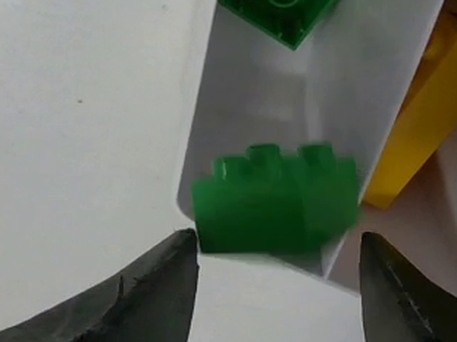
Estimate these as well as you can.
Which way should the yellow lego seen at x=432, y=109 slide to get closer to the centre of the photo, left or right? left
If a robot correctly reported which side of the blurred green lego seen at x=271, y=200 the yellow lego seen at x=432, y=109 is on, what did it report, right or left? right
